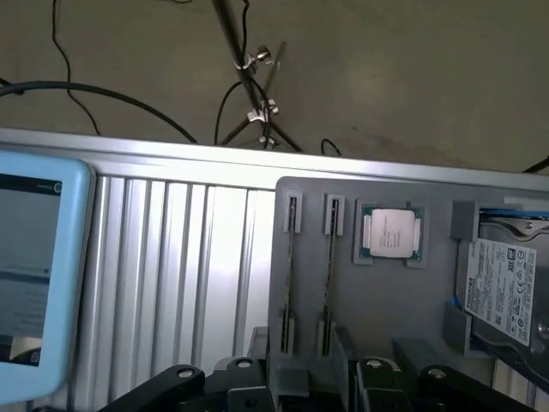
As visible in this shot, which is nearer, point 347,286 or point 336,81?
point 347,286

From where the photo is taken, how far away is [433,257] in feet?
1.003

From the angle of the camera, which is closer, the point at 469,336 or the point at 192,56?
the point at 469,336

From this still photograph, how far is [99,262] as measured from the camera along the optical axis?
327 mm

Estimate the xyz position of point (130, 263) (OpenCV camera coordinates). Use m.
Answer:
(-0.139, 0.052, 0.327)

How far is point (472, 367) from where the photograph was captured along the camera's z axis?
1.017 ft

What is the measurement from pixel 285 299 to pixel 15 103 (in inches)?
55.16

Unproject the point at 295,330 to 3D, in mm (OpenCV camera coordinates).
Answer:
(20, 111, 312)

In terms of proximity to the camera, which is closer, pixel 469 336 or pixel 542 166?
pixel 469 336

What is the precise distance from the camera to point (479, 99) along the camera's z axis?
1.159 m

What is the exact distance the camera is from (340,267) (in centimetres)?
30.9

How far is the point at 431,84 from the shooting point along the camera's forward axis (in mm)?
1165

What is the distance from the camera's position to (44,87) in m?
0.364

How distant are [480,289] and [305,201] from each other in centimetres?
15.7

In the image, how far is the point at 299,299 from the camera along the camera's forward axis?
0.311m

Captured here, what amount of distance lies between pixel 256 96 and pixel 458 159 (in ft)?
2.724

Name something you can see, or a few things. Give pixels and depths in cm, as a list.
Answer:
- hard drive (505, 287): 23.3 cm
- ram (290, 267): 29.3 cm
- ribbed aluminium table (190, 257): 32.6 cm
- processor (390, 232): 29.4 cm
- light-blue-framed screen (34, 266): 29.7 cm

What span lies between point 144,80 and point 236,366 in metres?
1.295
